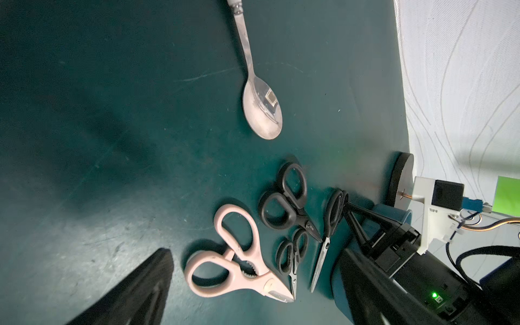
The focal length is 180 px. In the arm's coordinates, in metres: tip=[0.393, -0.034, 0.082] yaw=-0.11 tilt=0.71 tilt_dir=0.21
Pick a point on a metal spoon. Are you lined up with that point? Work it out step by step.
Metal spoon: pixel (261, 112)
Where the gripper would land if lowered vertically: (202, 205)
Gap right in the picture ≈ 0.050 m
Gap up in the picture ≈ 0.068 m
Picture right, in the arm's axes = (cos(yaw), sin(yaw)) = (cos(-0.11), sin(-0.11)) = (0.994, -0.110)
Picture up, in the arm's axes = (-sin(yaw), cos(yaw)) = (0.110, 0.994)
Move = gap right × picture right + gap up × picture up = 0.050 × (0.994, -0.110) + 0.068 × (0.110, 0.994) = (0.057, 0.062) m
New position = tip + move = (0.393, -0.034) + (0.057, 0.062) = (0.450, 0.028) m
Length of the move = √(0.057² + 0.062²) = 0.084 m
Lined up (within 0.02 m)? 0.084 ≥ 0.02, so no
